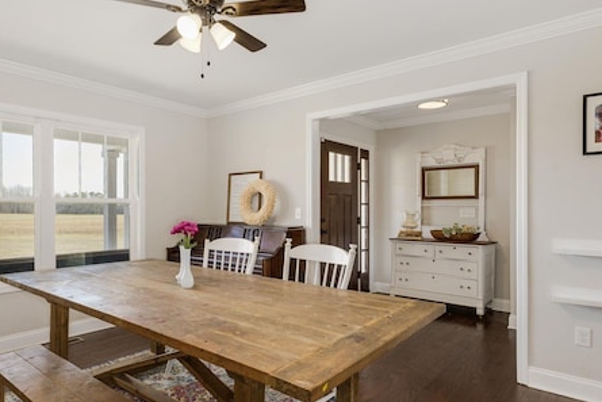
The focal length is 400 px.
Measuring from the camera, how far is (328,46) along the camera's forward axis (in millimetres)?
3112

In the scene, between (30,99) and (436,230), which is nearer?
(30,99)

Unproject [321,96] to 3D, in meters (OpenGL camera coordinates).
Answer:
(0.18, 1.02, -4.01)

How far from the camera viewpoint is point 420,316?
5.20ft

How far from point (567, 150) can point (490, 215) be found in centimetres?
236

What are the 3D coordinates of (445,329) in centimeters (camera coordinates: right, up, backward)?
(145, -131, -408)

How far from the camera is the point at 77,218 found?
380 centimetres

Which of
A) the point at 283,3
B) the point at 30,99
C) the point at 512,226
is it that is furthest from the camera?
the point at 512,226

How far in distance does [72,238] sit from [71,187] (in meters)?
0.51

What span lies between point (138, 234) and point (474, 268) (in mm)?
3734

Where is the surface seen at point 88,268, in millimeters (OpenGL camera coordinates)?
(-1483, -473, -2621)

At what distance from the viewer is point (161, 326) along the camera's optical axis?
1.39 meters

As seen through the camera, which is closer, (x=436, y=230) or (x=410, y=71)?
(x=410, y=71)

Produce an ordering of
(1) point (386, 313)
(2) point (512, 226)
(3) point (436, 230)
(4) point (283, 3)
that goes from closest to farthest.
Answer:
(1) point (386, 313)
(4) point (283, 3)
(2) point (512, 226)
(3) point (436, 230)

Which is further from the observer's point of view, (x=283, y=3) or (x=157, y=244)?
(x=157, y=244)

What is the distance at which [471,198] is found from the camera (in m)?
5.15

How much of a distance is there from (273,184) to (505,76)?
231 centimetres

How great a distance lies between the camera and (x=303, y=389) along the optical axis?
3.10 feet

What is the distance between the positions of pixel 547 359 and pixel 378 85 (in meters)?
2.48

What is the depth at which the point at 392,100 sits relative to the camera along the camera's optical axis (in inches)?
139

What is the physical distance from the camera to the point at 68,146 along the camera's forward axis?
3724 millimetres

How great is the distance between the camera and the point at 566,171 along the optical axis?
9.22 ft

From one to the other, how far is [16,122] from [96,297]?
2.45m
